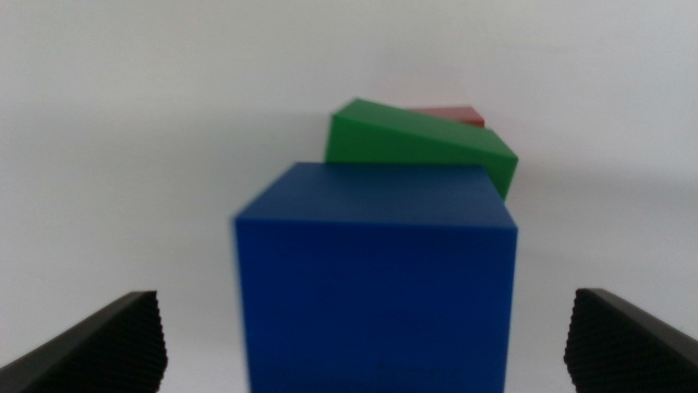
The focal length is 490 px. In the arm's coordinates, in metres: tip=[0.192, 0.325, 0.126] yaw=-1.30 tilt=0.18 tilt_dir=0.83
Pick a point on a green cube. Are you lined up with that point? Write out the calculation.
Green cube: at (382, 134)
Where the gripper would land: (373, 321)
Error right in the image ≈ 0.000 m
Error up in the image ≈ 0.044 m
Image right, in the arm's axes = (cos(yaw), sin(yaw)) = (cos(-1.30), sin(-1.30)) = (0.267, -0.964)
Image up, in the arm's axes = (-sin(yaw), cos(yaw)) = (0.964, 0.267)
Move = error right · image right + error up · image up = 0.000 · (0.267, -0.964) + 0.044 · (0.964, 0.267) = (0.042, 0.012) m
New position = tip + move = (0.192, 0.325) + (0.042, 0.012) = (0.234, 0.337) m
Distance to move = √(0.042² + 0.012²) = 0.044 m
Lined up (within 0.02 m)? 0.044 ≥ 0.02, so no
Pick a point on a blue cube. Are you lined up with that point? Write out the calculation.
Blue cube: at (376, 243)
Where the gripper would land: (373, 321)
Error right in the image ≈ 0.001 m
Error up in the image ≈ 0.021 m
Image right, in the arm's axes = (cos(yaw), sin(yaw)) = (cos(-1.30), sin(-1.30)) = (0.267, -0.964)
Image up, in the arm's axes = (-sin(yaw), cos(yaw)) = (0.964, 0.267)
Move = error right · image right + error up · image up = 0.001 · (0.267, -0.964) + 0.021 · (0.964, 0.267) = (0.021, 0.005) m
New position = tip + move = (0.192, 0.325) + (0.021, 0.005) = (0.213, 0.330) m
Distance to move = √(0.021² + 0.005²) = 0.022 m
Lined up (within 0.02 m)? 0.022 ≥ 0.02, so no
